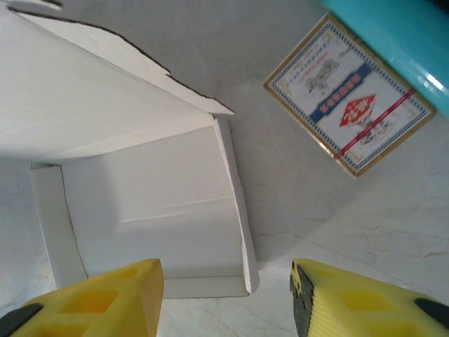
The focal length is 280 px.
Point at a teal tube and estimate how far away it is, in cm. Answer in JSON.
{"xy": [407, 31], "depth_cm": 14.3}
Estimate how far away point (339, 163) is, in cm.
17.8
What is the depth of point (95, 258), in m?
0.291
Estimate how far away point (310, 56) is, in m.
0.175
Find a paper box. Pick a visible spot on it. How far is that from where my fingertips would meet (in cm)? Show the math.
Where the fingertips would meet: at (225, 273), depth: about 9.3 cm
Paper box: at (332, 83), depth: about 17.3 cm
Ahead = object depth - fingertip depth = 17.3 - 9.3 = 8.0 cm
Right of the fingertips: about 6.9 cm
Down from the fingertips: about -8.9 cm
Total distance = sqrt(ahead^2 + right^2 + down^2) = sqrt(8.0^2 + 6.9^2 + (-8.9)^2) = 13.8 cm
